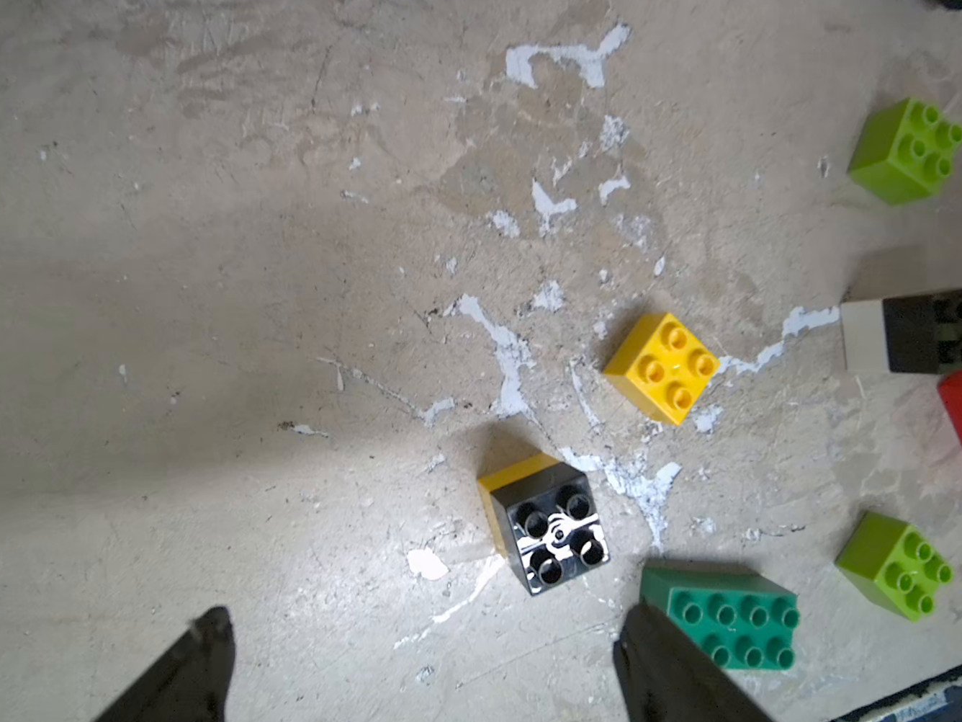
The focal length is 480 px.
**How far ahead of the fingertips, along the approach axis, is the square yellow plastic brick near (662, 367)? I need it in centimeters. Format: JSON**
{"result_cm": 11.0}

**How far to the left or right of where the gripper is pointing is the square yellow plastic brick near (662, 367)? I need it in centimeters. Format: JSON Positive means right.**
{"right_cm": 9.0}

